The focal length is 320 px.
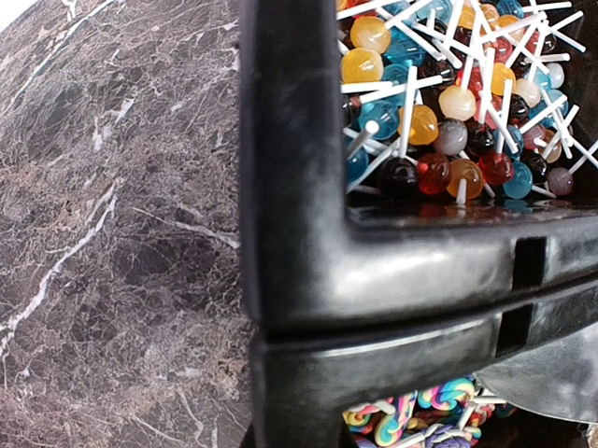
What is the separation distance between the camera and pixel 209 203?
0.186m

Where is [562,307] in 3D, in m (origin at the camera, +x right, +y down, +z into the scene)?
(0.053, 0.016, 0.045)

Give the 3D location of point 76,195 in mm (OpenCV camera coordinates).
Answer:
(-149, -21, 188)

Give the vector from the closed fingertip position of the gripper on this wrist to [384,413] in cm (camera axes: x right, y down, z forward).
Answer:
(3.2, 1.6, 0.9)

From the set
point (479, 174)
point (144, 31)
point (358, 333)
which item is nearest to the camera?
point (358, 333)

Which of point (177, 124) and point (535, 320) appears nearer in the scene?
point (535, 320)

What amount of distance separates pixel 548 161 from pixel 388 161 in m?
0.085

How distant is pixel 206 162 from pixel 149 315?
0.328ft

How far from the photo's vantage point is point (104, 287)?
18.1 centimetres

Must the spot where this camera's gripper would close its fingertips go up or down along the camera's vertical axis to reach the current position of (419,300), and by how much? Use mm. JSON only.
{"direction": "up", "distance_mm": 43}

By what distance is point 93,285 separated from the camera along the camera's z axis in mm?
181

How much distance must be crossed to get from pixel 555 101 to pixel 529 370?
12.1cm

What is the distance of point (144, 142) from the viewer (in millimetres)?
191

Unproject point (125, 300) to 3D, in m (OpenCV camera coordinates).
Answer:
(-0.104, 0.047, 0.180)

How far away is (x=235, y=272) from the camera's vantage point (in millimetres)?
181

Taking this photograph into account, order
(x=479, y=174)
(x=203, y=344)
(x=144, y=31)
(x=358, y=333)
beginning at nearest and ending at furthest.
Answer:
1. (x=358, y=333)
2. (x=479, y=174)
3. (x=203, y=344)
4. (x=144, y=31)

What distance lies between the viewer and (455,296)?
0.143 feet

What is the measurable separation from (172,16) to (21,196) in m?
0.186

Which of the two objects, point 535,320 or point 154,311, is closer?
point 535,320

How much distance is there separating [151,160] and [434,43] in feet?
0.565

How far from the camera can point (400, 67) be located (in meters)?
0.109

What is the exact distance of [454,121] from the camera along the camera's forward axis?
0.109 meters

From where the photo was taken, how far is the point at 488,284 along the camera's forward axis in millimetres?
44

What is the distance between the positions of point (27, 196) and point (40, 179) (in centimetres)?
1.9

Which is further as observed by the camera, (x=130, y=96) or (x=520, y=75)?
(x=130, y=96)

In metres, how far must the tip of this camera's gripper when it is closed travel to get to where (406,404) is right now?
0.043

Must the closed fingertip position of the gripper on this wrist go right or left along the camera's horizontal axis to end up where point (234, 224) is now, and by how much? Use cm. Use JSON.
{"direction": "left", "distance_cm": 3.5}
